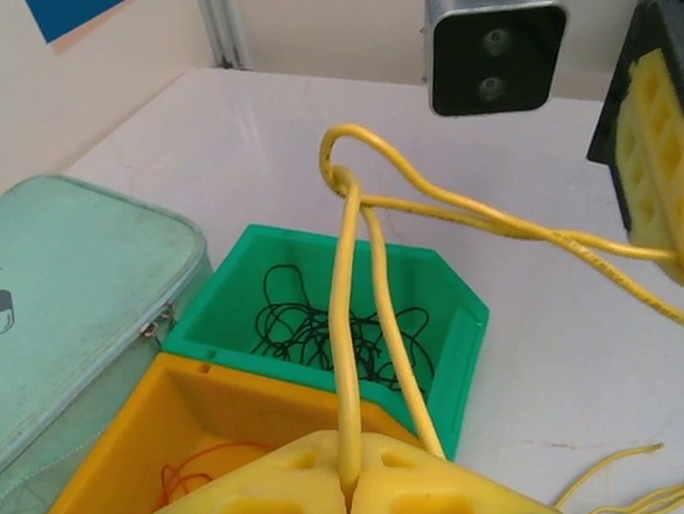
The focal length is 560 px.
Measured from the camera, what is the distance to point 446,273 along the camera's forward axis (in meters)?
0.367

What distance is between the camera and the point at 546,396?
0.367 m

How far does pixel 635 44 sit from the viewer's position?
0.492ft

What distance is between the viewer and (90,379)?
32.2cm

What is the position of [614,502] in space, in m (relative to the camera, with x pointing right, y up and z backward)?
(0.156, -0.140, -0.314)

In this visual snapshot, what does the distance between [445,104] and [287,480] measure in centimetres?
15.0

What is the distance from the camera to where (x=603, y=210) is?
0.489m

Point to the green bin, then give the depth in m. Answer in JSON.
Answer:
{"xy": [292, 234], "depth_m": 0.398}

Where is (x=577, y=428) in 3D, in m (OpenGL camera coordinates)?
(0.149, -0.109, -0.348)

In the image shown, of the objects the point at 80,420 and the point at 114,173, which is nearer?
the point at 80,420

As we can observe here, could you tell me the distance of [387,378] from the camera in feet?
1.278

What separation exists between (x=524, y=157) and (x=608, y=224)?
122mm

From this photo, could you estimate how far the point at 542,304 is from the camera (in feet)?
1.388

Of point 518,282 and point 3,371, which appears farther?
point 518,282

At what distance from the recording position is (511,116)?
617 millimetres

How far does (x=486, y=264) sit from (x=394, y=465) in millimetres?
398

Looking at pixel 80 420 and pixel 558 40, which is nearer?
pixel 558 40

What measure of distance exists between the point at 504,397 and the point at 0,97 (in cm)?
57.5
